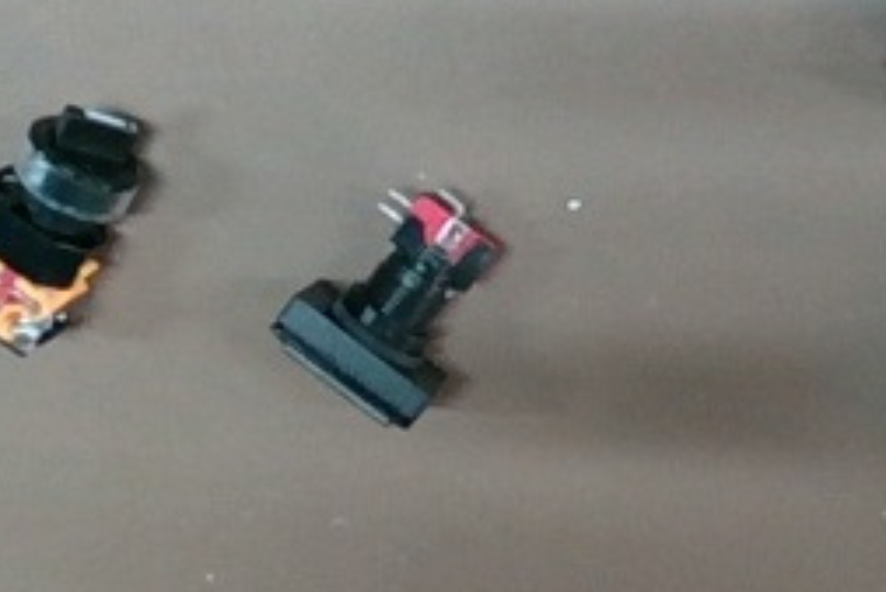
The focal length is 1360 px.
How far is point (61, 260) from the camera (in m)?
0.407
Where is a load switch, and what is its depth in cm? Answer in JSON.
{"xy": [383, 310], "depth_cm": 40.0}
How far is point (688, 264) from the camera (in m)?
0.402
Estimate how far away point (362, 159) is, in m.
0.408
